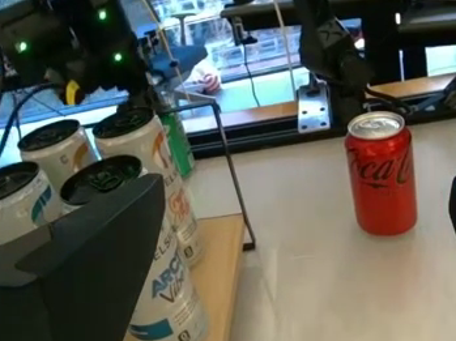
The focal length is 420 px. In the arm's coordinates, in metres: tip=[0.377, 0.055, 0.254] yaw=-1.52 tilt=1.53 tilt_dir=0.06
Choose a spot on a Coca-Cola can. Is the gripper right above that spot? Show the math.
Coca-Cola can: pixel (379, 173)
Going straight down, the gripper lands: below the picture
Error right in the picture: about 0.076 m
Error up in the picture: about 0.266 m
Picture right, in the arm's axes = (cos(yaw), sin(yaw)) = (cos(-1.52), sin(-1.52)) = (0.051, -0.999)
Picture up, in the arm's axes = (-sin(yaw), cos(yaw)) = (0.999, 0.051)
Move = error right * picture right + error up * picture up = 0.076 * (0.051, -0.999) + 0.266 * (0.999, 0.051) = (0.270, -0.062) m
Target = tip + move = (0.377, 0.055) + (0.270, -0.062) = (0.647, -0.007) m
Length of the move = sqrt(0.270^2 + (-0.062)^2) = 0.277 m
Lined up (within 0.02 m)? 0.277 >= 0.02, so no
